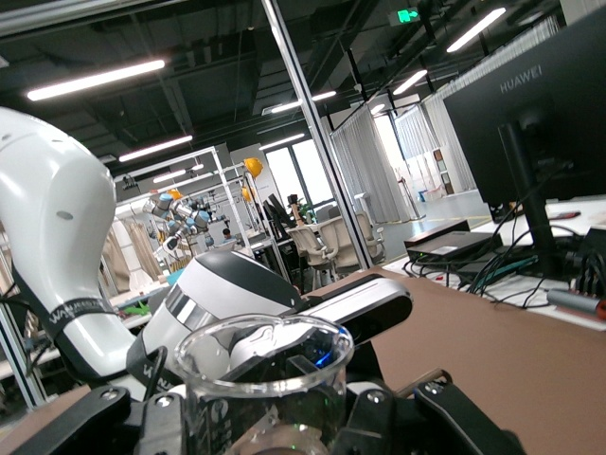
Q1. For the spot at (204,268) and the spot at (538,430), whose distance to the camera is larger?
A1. The spot at (538,430).

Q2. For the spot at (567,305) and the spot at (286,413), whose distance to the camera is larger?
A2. The spot at (567,305).

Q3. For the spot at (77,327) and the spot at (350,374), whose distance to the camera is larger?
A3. The spot at (77,327).

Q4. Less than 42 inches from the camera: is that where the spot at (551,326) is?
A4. Yes.

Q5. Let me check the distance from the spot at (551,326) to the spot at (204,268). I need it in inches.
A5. Approximately 21.8 inches.

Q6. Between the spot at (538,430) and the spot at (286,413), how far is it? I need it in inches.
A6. Approximately 16.4 inches.

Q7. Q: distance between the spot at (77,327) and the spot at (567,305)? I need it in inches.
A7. Approximately 27.1 inches.

